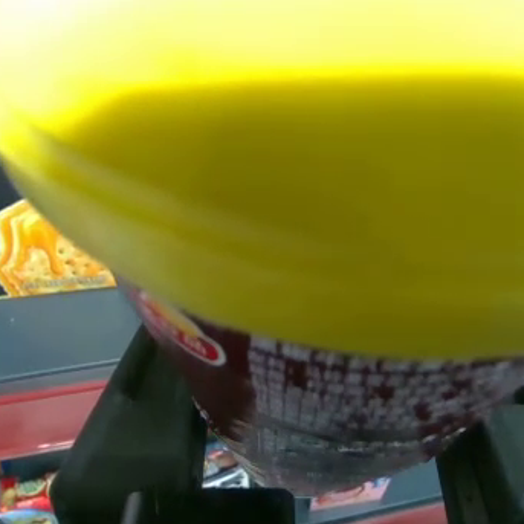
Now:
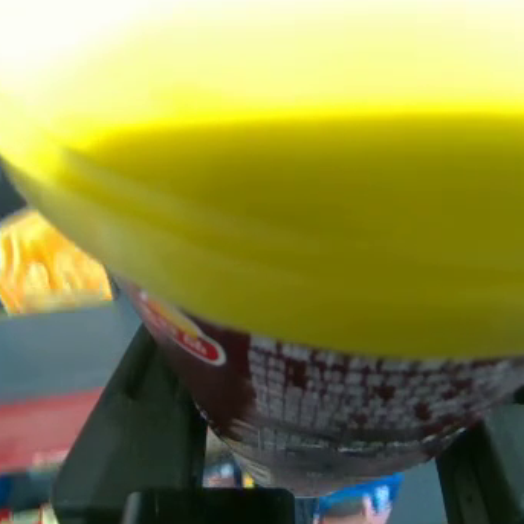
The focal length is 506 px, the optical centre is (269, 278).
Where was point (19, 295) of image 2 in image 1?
[20, 281]
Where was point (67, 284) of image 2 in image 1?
[70, 270]
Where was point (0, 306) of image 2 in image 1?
[2, 292]
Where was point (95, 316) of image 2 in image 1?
[97, 300]
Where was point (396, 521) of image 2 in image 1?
[394, 493]
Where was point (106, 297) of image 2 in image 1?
[109, 283]
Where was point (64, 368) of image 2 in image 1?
[67, 355]
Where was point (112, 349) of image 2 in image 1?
[115, 335]
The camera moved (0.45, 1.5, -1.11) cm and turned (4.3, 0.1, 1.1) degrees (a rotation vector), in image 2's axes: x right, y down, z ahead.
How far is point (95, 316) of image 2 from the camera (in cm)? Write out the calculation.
In image 1: (97, 300)
Lens distortion: small
Without the rotation = (97, 300) rotated by (-4.3, -0.1, -1.1) degrees = (96, 342)
Shift in y = 342 - 316 = 26 px
Pixels from centre = 342 - 278 = 64 px
Depth = (focal length * move down - pixels from centre * move ahead) / shift = (506 * 1.5 - 64 * (-1.11)) / 26 = (759 - (-71.04)) / 26 = 830.04 / 26 = 31.9 cm
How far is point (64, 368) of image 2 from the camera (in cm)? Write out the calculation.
In image 1: (67, 355)
Lens distortion: small
Without the rotation = (67, 355) rotated by (-4.3, -0.1, -1.1) degrees = (65, 398)
Shift in y = 398 - 368 = 30 px
Pixels from centre = 398 - 278 = 120 px
Depth = (focal length * move down - pixels from centre * move ahead) / shift = (506 * 1.5 - 120 * (-1.11)) / 30 = (759 - (-133.2)) / 30 = 892.2 / 30 = 29.7 cm
